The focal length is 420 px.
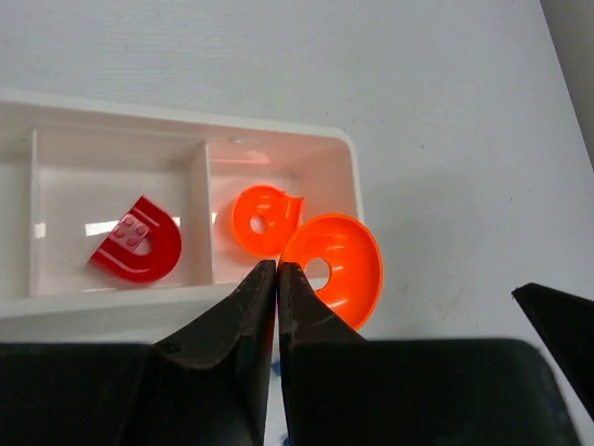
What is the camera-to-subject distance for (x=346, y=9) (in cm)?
37.7

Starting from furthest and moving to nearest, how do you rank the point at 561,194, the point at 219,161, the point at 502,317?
the point at 561,194, the point at 502,317, the point at 219,161

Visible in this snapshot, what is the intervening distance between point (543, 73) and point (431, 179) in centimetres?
26.2

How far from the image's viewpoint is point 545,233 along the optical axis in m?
0.446

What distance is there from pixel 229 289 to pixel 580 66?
22.67 inches

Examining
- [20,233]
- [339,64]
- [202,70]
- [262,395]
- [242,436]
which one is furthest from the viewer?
[339,64]

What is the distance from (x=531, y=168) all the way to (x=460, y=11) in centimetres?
18.8

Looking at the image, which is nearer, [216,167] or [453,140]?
[216,167]

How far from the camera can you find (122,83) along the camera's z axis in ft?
0.895

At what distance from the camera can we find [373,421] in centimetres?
3.0

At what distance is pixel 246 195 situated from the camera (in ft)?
0.877

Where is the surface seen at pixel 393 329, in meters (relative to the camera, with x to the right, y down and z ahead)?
(0.076, 0.084, 0.331)

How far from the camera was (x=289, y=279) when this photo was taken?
0.122 metres

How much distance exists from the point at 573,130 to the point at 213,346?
583mm

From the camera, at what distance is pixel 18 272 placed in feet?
0.738

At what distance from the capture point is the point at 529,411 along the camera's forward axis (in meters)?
0.031

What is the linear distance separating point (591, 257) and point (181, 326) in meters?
0.464

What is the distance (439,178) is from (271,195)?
190 millimetres

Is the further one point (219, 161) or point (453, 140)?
point (453, 140)

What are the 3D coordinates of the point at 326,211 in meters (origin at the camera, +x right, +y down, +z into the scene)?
(0.020, -0.008, 0.285)

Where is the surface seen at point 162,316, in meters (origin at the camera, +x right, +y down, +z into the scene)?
(-0.081, 0.057, 0.256)

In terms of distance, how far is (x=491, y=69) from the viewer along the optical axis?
0.461 metres

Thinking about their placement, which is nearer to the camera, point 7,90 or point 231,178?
point 7,90
